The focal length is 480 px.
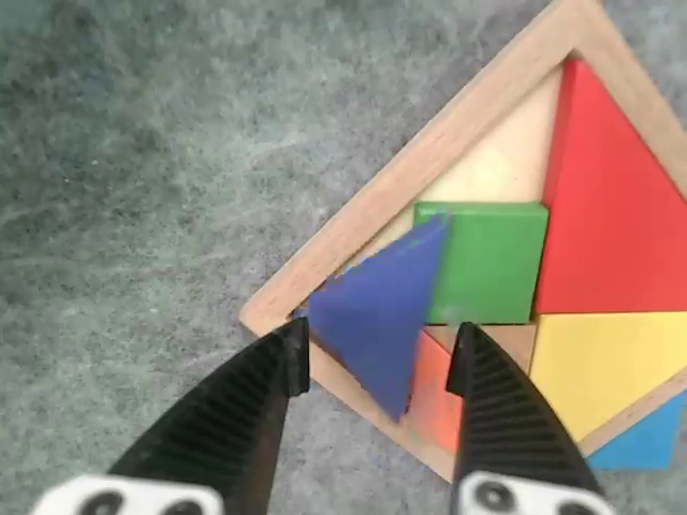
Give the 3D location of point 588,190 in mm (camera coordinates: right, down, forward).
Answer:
(62, -18, 128)

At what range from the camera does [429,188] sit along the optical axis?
13.4 centimetres

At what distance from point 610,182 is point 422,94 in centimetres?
5.4

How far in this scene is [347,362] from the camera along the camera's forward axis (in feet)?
0.47

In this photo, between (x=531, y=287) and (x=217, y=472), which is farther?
(x=531, y=287)

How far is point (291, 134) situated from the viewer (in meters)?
0.13

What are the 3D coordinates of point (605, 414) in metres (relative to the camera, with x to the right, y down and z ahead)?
(0.081, 0.051, 0.157)

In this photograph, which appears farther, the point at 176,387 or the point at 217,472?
the point at 176,387

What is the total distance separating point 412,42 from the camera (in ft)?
0.40

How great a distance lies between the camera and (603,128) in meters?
0.12

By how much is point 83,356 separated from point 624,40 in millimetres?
178

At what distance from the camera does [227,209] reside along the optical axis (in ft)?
0.45

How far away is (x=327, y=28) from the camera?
4.72 inches

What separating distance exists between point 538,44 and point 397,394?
101 millimetres

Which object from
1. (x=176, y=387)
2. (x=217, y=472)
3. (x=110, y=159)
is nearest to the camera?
(x=217, y=472)

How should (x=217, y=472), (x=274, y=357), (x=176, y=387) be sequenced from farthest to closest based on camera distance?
(x=176, y=387)
(x=274, y=357)
(x=217, y=472)

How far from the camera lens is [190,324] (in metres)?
0.15

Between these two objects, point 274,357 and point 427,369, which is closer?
point 274,357

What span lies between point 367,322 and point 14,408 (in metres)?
0.12

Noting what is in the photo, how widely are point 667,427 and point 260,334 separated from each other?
138mm

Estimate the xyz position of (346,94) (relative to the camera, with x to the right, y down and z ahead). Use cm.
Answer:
(-0.2, -4.2, 12.6)

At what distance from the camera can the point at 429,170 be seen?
0.417ft

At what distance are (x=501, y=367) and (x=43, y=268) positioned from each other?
5.04 inches
